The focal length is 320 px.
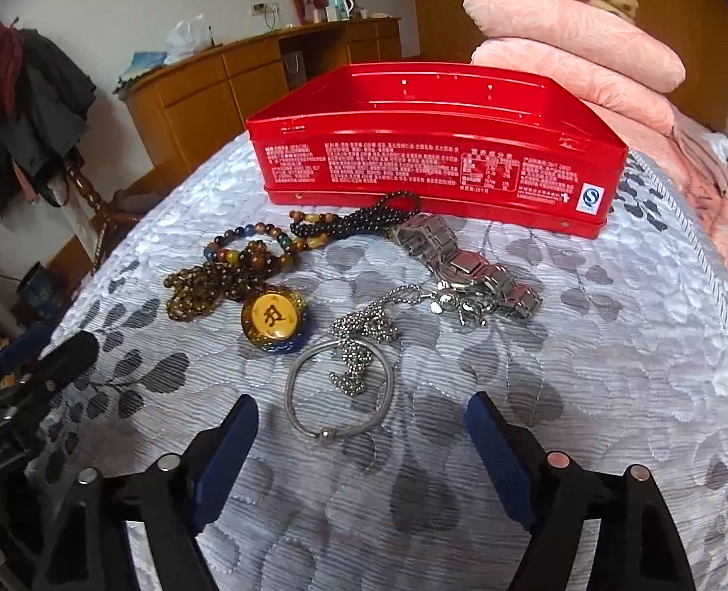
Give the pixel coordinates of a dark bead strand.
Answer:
[362,217]

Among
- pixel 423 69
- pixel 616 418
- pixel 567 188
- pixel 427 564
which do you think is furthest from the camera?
pixel 423 69

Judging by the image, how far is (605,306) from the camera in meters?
0.135

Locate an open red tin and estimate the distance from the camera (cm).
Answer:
(440,165), 17.1 cm

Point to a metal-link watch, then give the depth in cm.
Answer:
(466, 265), 15.3 cm

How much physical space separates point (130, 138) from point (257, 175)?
5.780ft

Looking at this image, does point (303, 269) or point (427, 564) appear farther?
point (303, 269)

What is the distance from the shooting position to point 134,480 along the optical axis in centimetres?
5.7

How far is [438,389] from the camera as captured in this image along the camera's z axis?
0.405ft

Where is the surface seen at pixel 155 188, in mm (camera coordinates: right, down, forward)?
(-1223, -650, 1502)

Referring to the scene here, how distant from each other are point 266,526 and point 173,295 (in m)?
0.142

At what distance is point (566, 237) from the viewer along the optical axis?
0.174m

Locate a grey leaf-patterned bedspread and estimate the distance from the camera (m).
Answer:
[569, 372], 0.117 m

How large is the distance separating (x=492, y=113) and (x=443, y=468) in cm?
37.4

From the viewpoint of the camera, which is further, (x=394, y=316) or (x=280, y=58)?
(x=280, y=58)

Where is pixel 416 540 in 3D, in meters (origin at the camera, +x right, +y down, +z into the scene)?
(0.018, 0.084, 0.085)

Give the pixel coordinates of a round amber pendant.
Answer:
(273,321)

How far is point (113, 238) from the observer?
3.812ft

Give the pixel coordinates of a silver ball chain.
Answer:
(362, 341)

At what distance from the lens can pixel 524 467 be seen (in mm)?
65

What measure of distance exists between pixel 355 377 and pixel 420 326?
0.125 ft

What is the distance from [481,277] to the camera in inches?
5.72

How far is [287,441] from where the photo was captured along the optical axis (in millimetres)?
115
